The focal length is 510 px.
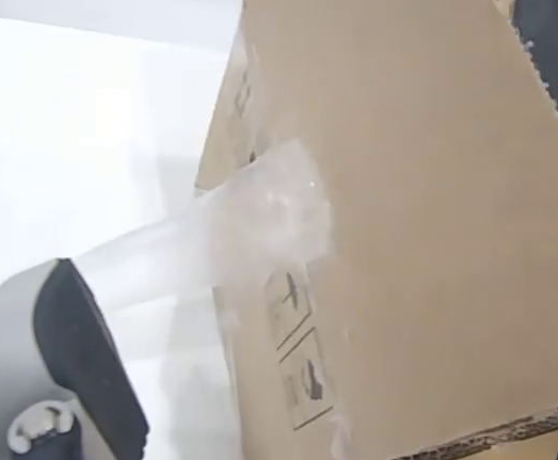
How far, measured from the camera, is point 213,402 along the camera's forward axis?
0.321m

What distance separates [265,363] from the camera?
260 mm

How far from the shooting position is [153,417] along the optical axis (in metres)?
0.307

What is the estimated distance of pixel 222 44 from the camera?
1.429m

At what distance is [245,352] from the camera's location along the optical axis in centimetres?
29.4

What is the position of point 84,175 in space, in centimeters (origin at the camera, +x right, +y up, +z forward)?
(-14.0, 3.9, 38.4)

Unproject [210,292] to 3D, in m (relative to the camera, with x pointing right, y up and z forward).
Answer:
(-0.047, -0.044, 0.359)

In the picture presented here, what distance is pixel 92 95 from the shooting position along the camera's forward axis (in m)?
0.425

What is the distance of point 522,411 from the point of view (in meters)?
0.091

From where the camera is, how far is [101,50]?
1.485 feet

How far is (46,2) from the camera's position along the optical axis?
1312 mm
